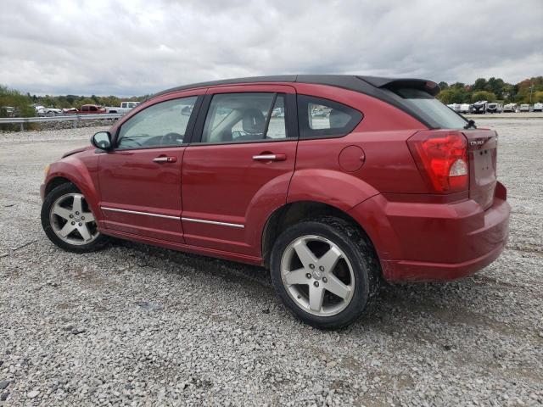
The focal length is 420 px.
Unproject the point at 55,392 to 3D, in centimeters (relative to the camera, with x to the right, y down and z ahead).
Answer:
(-120, 105, 234)

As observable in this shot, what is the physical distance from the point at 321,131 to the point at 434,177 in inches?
31.7

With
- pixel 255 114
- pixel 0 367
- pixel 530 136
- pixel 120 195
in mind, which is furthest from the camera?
pixel 530 136

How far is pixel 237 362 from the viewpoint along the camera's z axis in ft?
8.50

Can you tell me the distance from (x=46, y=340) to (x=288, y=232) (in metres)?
1.79

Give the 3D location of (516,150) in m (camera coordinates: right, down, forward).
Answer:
(7.46, -1.62, 12.85)

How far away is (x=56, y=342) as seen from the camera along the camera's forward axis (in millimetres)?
2820

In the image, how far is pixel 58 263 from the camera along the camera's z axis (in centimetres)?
426

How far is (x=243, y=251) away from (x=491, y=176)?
1854 mm

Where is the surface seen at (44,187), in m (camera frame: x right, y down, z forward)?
(-2.54, -0.18, 4.71)

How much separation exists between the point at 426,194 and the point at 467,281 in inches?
62.2

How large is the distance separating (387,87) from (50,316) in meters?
2.95

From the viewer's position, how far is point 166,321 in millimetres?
3078

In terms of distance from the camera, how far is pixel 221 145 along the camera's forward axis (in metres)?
3.29

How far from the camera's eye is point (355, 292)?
272cm

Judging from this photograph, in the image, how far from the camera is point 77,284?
3.74 m

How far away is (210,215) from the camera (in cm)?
335

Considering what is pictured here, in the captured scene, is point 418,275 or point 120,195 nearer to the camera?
point 418,275

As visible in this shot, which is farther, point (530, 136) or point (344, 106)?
point (530, 136)

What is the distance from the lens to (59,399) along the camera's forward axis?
2.28 m

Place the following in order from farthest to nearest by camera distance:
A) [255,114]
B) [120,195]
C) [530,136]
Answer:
[530,136] > [120,195] > [255,114]

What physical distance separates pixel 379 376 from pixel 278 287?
0.93 meters

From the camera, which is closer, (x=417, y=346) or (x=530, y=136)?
(x=417, y=346)
